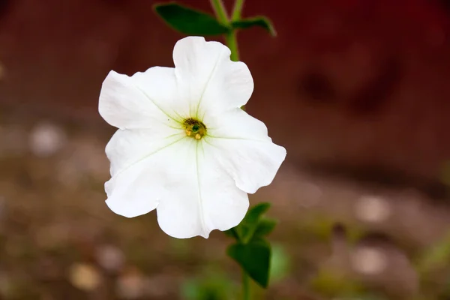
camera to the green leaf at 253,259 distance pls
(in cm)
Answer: 25.2 cm
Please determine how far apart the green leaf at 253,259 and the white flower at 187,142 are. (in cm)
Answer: 4.6 cm
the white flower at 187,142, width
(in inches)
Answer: 2.5 in
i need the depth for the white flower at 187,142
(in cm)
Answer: 24.8 cm
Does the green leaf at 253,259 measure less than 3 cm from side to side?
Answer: yes
